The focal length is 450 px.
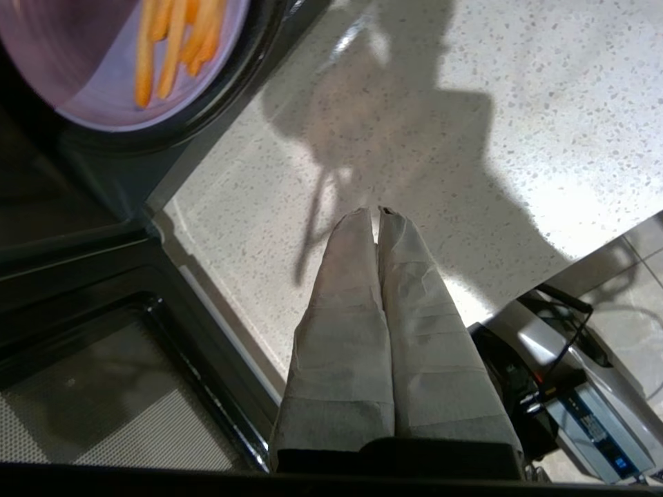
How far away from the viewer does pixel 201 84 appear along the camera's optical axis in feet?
0.891

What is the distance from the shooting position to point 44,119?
32.9 centimetres

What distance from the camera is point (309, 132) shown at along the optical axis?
34.6cm

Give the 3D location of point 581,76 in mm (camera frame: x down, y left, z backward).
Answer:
(-111, -161, -283)

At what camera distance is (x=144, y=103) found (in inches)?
11.52

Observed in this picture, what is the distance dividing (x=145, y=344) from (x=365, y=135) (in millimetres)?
227

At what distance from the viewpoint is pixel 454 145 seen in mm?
315

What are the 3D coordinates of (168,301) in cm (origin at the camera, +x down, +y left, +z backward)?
(4.2, 12.9, -35.1)

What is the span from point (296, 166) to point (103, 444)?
0.766 ft

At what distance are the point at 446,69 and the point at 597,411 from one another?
2.654ft

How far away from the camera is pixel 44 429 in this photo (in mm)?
249

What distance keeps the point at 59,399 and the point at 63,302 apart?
6.1 cm

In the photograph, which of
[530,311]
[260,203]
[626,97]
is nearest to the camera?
[626,97]

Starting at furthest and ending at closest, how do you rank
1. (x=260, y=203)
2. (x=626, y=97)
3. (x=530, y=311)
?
(x=530, y=311)
(x=260, y=203)
(x=626, y=97)

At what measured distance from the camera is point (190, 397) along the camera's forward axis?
33.6 cm

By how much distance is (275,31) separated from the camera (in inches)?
10.67

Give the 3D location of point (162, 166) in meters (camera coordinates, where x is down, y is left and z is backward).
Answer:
(-0.061, 0.125, -0.329)

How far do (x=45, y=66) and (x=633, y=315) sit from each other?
118.3cm

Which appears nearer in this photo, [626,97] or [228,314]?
[626,97]

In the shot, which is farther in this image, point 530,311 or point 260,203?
point 530,311

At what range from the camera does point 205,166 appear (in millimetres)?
382

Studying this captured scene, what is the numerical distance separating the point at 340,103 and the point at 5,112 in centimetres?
25.8

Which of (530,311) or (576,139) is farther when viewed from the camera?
(530,311)
